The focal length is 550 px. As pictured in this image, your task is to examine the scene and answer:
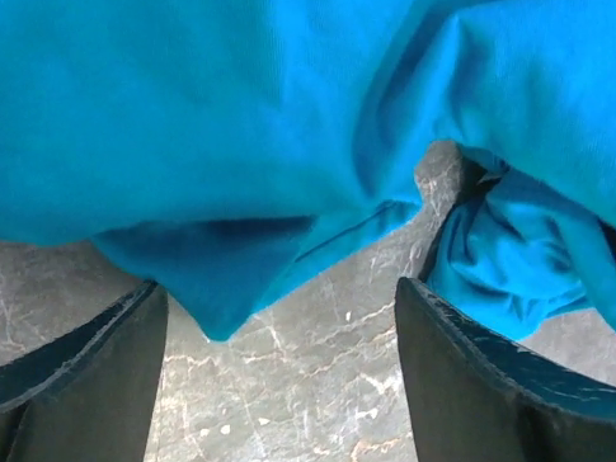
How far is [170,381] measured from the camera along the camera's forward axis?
16.1cm

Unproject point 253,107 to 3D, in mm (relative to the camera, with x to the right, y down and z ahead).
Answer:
(-12, -27, 118)

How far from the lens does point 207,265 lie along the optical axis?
0.469ft

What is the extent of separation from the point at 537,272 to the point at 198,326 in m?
0.115

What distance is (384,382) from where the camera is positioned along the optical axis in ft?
0.677

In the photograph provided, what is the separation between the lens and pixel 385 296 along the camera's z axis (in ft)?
0.653

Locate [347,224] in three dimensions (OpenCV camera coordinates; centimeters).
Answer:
(1.2, -0.2, 17.4)

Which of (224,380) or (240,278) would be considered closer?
(240,278)

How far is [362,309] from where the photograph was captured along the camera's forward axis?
19.4 cm

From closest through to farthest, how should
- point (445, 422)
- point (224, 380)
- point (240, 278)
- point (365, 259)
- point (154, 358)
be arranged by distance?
point (445, 422), point (154, 358), point (240, 278), point (224, 380), point (365, 259)

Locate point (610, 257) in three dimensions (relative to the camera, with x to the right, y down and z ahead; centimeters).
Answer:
(8.8, 0.8, 16.2)

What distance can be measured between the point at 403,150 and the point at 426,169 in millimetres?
59

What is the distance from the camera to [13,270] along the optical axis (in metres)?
0.133

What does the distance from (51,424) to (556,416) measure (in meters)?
0.063

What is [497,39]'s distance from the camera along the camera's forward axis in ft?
0.424

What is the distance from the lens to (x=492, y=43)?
0.130 metres

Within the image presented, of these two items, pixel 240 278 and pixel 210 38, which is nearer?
pixel 210 38

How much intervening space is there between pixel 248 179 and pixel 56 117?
0.042 metres

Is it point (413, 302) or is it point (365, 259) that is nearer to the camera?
point (413, 302)

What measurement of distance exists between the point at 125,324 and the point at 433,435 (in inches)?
2.53

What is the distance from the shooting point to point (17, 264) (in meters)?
0.133

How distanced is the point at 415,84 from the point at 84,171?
0.267 feet

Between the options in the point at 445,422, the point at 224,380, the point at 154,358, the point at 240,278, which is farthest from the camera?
the point at 224,380
